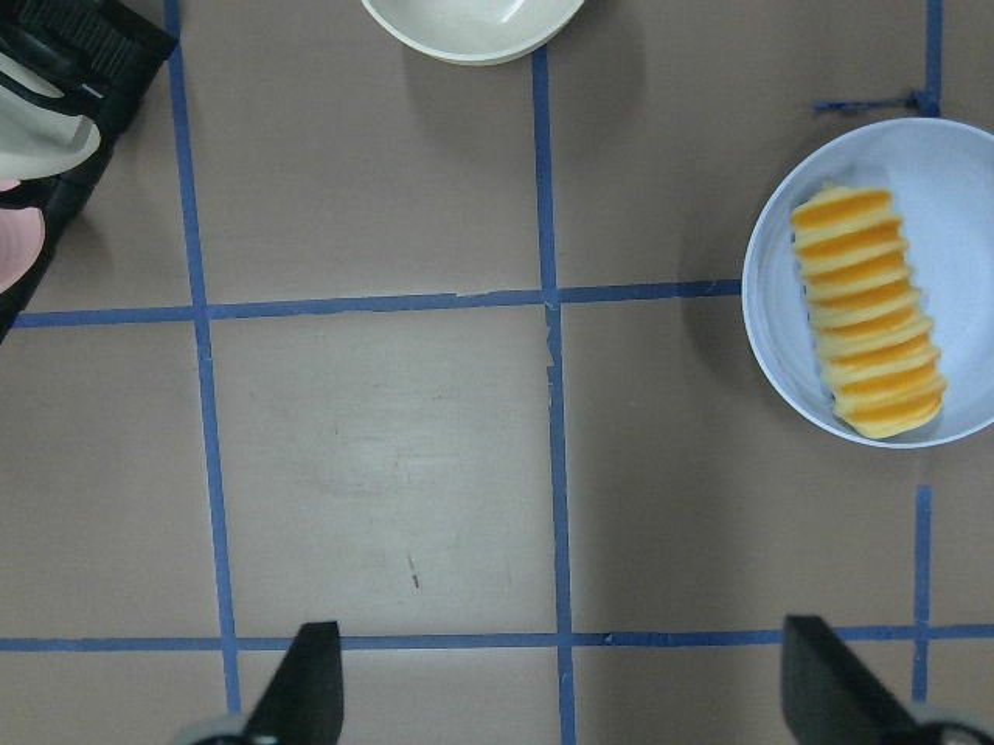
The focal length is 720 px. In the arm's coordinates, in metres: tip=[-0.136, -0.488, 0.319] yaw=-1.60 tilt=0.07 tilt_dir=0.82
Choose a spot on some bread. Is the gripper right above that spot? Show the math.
Bread: pixel (878, 356)
Spot straight below the gripper: (550, 427)
Gap right in the picture: about 0.194 m
Gap up in the picture: about 0.047 m
Picture right, in the arm's axes = (cos(yaw), sin(yaw)) = (cos(-1.60), sin(-1.60)) = (-0.029, -1.000)
Picture up, in the arm's axes = (-sin(yaw), cos(yaw)) = (1.000, -0.029)
Move = gap right * picture right + gap up * picture up = 0.194 * (-0.029, -1.000) + 0.047 * (1.000, -0.029) = (0.041, -0.195) m
Target = tip + move = (-0.136, -0.488) + (0.041, -0.195) = (-0.095, -0.683) m
Length of the move = sqrt(0.041^2 + (-0.195)^2) = 0.199 m
Lined up (within 0.02 m)? 0.199 >= 0.02, so no
